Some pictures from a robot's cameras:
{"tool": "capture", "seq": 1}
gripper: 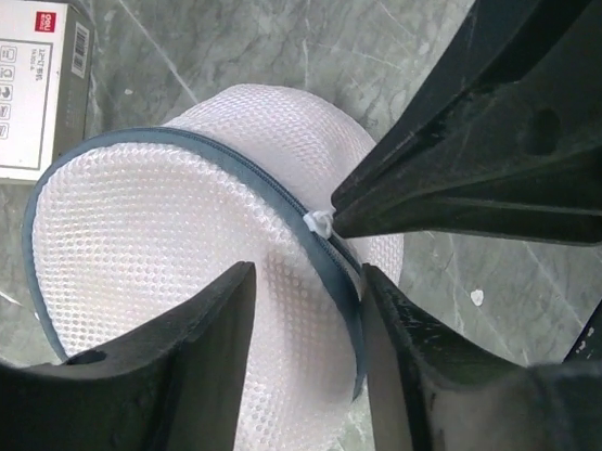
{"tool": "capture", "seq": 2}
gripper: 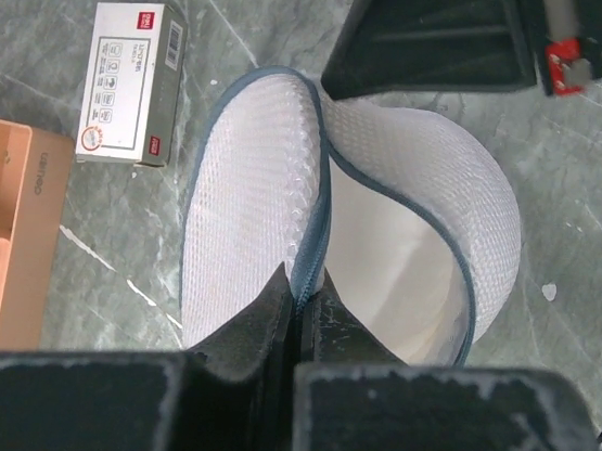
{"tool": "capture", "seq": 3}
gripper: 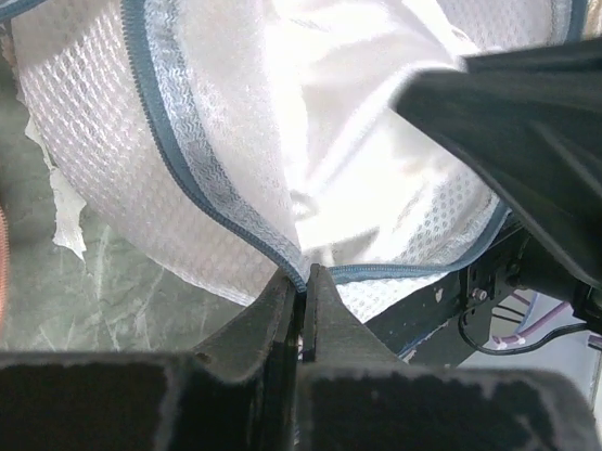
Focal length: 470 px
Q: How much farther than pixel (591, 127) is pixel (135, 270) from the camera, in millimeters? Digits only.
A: 114
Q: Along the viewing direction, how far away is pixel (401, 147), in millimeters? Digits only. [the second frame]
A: 193
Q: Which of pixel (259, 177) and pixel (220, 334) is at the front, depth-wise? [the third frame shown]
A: pixel (220, 334)
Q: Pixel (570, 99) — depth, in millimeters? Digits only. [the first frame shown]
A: 73
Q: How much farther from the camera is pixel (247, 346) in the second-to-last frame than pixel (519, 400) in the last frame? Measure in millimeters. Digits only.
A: 51
